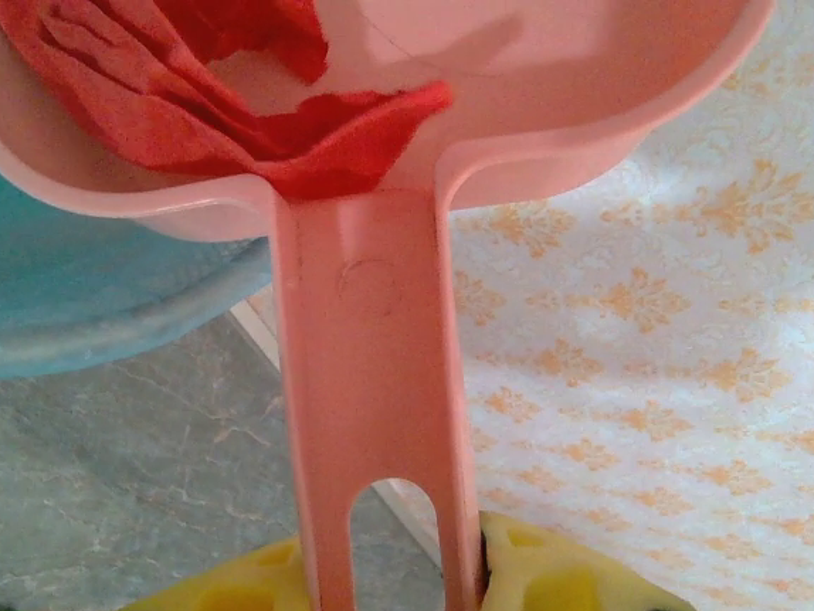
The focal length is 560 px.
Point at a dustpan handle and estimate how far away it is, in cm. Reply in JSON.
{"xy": [362, 270], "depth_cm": 8.6}
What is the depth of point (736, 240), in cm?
30.7
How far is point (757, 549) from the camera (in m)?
0.554
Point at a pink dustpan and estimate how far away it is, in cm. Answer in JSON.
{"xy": [563, 84], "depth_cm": 11.3}
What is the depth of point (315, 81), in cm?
11.7
